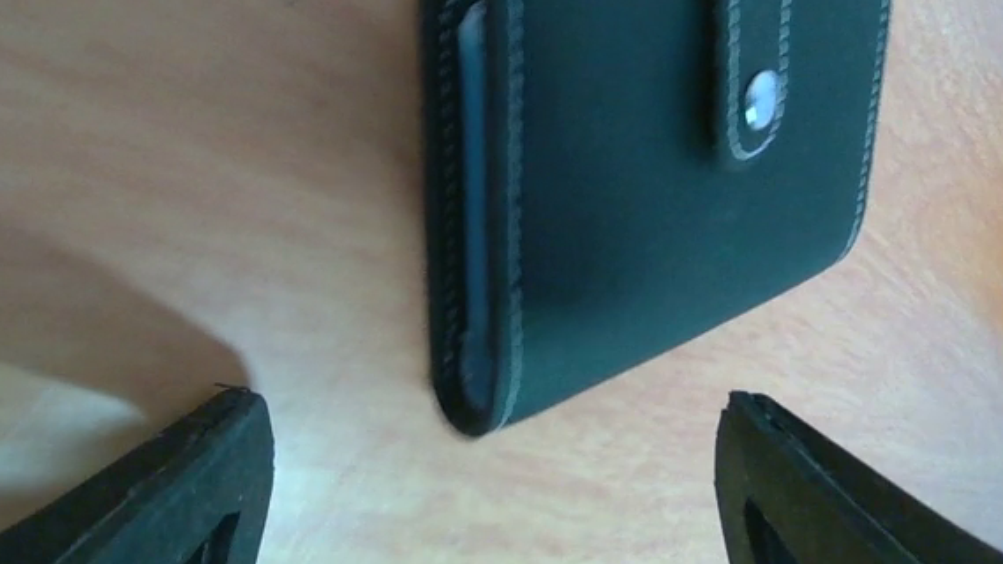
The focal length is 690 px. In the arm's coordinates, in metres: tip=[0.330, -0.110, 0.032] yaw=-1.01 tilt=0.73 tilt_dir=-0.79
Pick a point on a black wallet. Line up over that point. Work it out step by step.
Black wallet: pixel (653, 101)
Going straight down, the gripper lands at: (403, 362)
Offset right in the picture ~ 0.032 m
Offset up in the picture ~ 0.042 m
Picture right, in the arm's axes = (cos(yaw), sin(yaw)) = (cos(-1.01), sin(-1.01)) = (0.532, -0.847)
Picture up, in the arm's axes = (-sin(yaw), cos(yaw)) = (0.847, 0.532)
Move = offset right * picture right + offset up * picture up = 0.032 * (0.532, -0.847) + 0.042 * (0.847, 0.532) = (0.053, -0.005) m
New position = tip + move = (0.330, -0.110) + (0.053, -0.005) = (0.383, -0.115) m
Length of the move = sqrt(0.053**2 + (-0.005)**2) = 0.053 m
Lined up before the move (within 0.02 m)? 0.053 >= 0.02, so no
